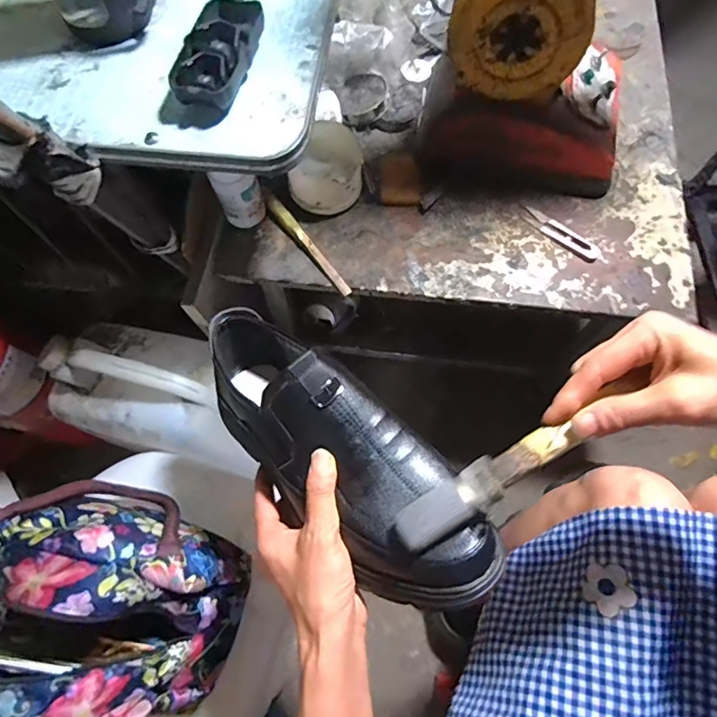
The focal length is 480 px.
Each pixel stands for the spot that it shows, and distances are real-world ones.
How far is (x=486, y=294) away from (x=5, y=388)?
1.987 feet

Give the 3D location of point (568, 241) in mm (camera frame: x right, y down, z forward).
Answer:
(248, -138, 563)

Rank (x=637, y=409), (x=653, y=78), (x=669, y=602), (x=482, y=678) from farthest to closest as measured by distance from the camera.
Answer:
(x=653, y=78) > (x=482, y=678) > (x=669, y=602) > (x=637, y=409)

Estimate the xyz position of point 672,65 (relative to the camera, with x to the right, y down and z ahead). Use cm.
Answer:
(84.1, -78.5, 127.8)

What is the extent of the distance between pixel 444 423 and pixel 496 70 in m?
0.588

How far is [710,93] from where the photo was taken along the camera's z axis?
1214 mm

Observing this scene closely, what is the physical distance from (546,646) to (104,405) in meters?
0.543

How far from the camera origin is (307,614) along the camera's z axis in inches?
11.59

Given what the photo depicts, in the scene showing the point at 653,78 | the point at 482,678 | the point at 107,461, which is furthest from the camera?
the point at 107,461

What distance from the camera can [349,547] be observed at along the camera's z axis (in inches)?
12.43

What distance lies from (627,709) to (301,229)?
53.1 centimetres

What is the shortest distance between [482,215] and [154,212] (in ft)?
1.220

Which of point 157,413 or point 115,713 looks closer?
point 115,713

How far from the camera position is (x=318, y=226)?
0.580 meters

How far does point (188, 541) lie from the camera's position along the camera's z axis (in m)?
0.449

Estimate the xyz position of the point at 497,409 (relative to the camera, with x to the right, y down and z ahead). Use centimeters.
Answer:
(22.3, 8.1, 76.5)

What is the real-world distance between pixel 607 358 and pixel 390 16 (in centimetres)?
55.9

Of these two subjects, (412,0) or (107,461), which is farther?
(107,461)

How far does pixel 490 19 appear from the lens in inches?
17.52

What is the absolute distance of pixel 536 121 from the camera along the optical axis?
52.1 cm

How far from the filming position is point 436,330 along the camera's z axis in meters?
0.910

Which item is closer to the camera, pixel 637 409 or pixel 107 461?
pixel 637 409

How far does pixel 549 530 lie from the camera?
0.467 metres
